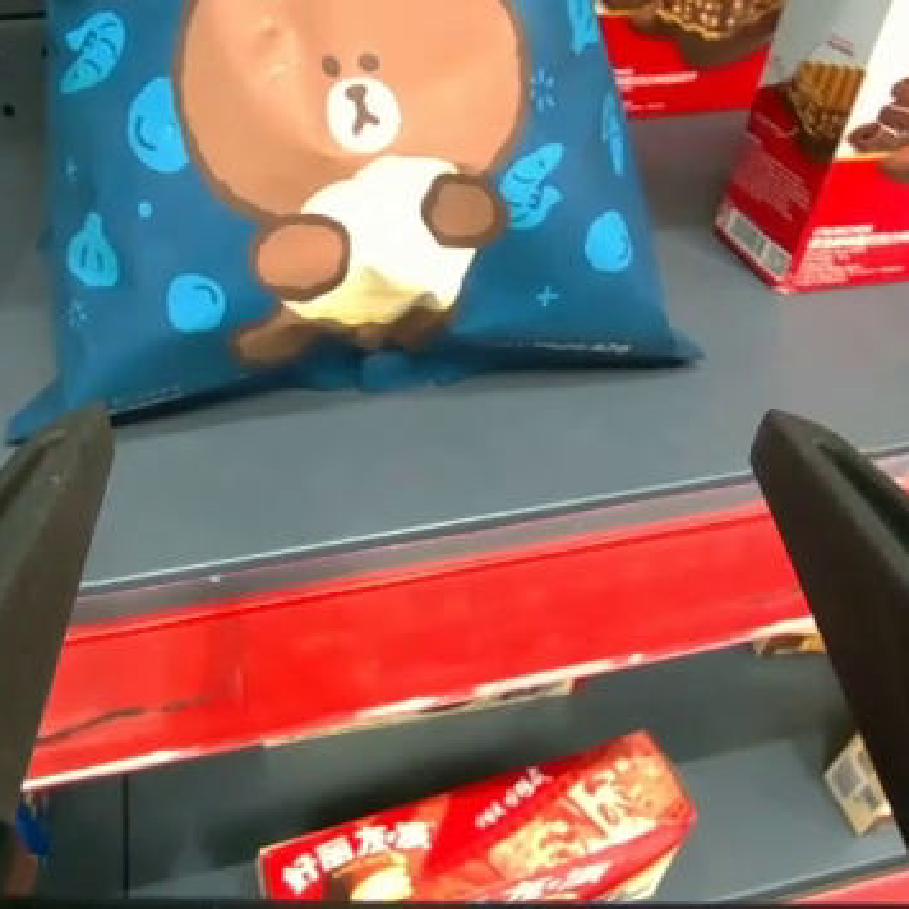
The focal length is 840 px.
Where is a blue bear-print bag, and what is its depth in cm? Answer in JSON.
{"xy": [351, 218], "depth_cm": 21.8}
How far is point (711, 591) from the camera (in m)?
0.24
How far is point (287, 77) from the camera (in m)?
0.21
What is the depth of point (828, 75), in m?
0.27
